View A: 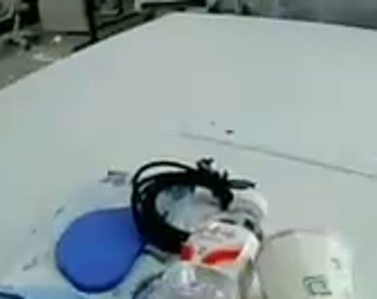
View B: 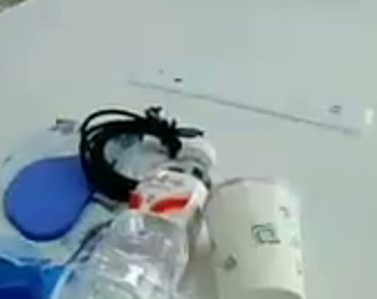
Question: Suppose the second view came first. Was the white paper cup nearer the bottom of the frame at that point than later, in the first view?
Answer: no

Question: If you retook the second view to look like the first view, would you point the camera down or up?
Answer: up

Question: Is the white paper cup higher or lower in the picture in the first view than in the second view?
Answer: lower

